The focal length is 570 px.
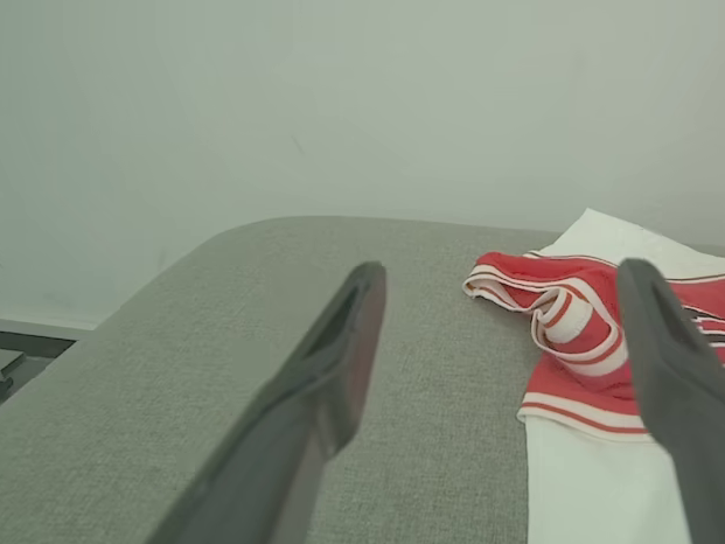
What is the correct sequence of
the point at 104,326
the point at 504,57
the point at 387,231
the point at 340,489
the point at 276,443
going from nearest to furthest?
1. the point at 276,443
2. the point at 340,489
3. the point at 104,326
4. the point at 387,231
5. the point at 504,57

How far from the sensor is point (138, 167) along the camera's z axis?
2.569ft

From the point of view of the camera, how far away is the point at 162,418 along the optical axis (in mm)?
328

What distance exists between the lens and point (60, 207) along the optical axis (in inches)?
33.22

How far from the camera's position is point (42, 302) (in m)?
0.929

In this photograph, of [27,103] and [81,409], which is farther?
[27,103]

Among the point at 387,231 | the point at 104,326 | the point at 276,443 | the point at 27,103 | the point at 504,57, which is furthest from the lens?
the point at 27,103

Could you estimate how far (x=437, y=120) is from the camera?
2.116ft

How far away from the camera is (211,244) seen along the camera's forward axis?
1.841ft

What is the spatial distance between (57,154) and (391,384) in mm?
665

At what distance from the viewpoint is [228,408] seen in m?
0.325

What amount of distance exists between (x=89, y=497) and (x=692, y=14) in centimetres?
63.7

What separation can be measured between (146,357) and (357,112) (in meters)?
0.393

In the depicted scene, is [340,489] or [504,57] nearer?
[340,489]

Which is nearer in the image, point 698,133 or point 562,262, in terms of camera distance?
point 562,262

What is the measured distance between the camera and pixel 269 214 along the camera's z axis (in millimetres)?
757

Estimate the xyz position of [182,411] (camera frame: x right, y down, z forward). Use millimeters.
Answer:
(-93, 75, 330)

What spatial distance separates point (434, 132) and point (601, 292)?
39.3 cm

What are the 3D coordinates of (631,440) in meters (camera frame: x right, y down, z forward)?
(0.130, 0.084, 0.255)

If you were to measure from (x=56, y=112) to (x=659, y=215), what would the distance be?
2.469ft

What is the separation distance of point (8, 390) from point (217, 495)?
3.189ft

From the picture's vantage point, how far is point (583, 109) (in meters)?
0.589

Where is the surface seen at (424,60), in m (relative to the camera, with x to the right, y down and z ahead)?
(0.069, -0.237, 0.622)
